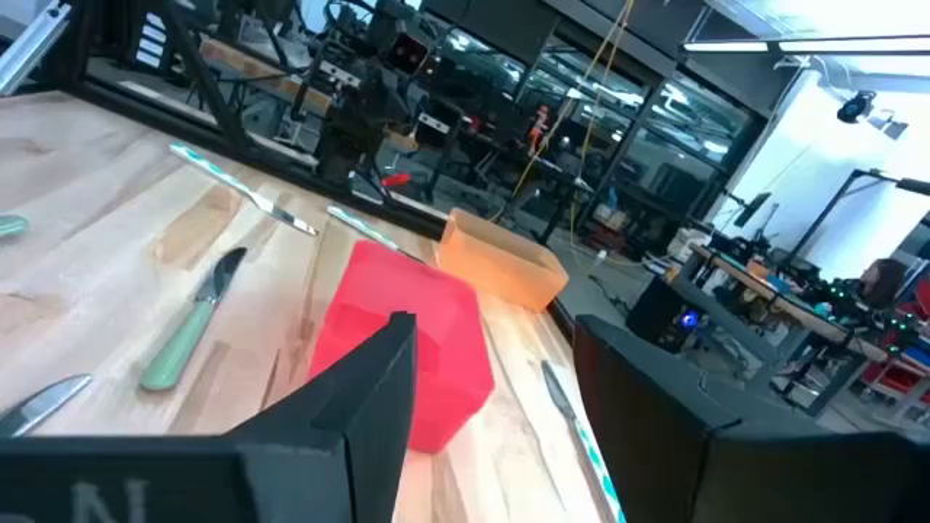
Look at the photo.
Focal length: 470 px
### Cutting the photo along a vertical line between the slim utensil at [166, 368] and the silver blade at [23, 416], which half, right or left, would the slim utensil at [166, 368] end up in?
Right

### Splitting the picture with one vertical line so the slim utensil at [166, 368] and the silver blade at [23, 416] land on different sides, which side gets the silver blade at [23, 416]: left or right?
Left

